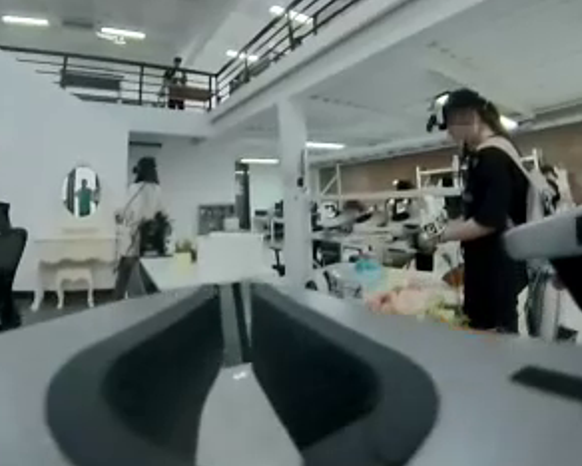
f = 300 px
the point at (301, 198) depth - 3.49 m
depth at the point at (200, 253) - 1.71 m
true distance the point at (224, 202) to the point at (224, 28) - 4.15 m
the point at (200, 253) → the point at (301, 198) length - 1.96 m
